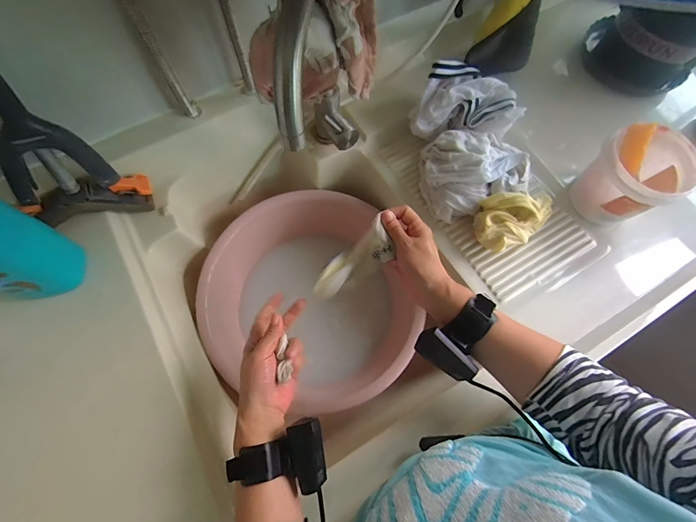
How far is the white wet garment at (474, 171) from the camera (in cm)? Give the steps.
Endpoints: (419, 176), (529, 176)
Real span ≈ 17.1 cm
Apparent span = 529 − 419 = 110 px
Focal length ≈ 350 px
Distance = focal length × real span / apparent span = 350 × 17.1 / 110 = 54.4 cm
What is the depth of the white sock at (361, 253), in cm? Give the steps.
Endpoints: (322, 298), (387, 233)
Real span ≈ 12.1 cm
Apparent span = √((387 − 322)² + (298 − 233)²) = 92 px
Distance = focal length × real span / apparent span = 350 × 12.1 / 92 = 46.0 cm
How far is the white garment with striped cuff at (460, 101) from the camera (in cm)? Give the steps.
Endpoints: (412, 110), (525, 110)
Real span ≈ 18.2 cm
Apparent span = 525 − 412 = 113 px
Distance = focal length × real span / apparent span = 350 × 18.2 / 113 = 56.4 cm
